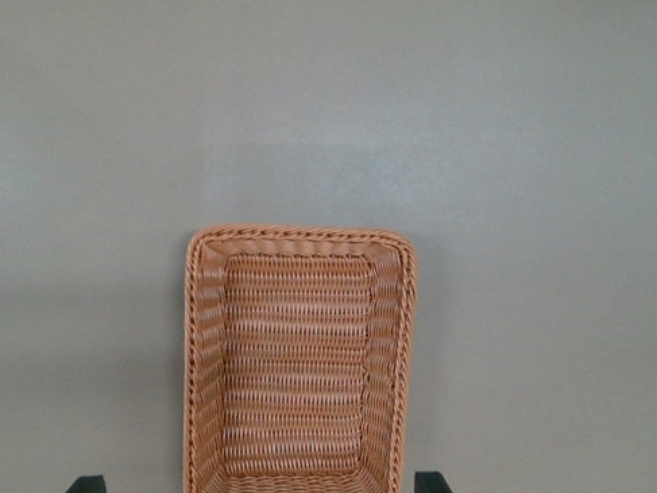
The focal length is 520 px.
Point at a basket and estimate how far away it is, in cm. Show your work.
Position in the image: (300, 311)
Opposite edges: (187, 374), (407, 379)
Apparent size = √((407 − 187)² + (379 − 374)²) = 220 px
True size ≈ 24.1 cm
Distance = focal length × true size ÷ apparent size = 520 × 24.1 ÷ 220 = 57.0 cm
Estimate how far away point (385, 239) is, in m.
0.555
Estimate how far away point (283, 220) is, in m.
0.605
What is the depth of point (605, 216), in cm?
60.8
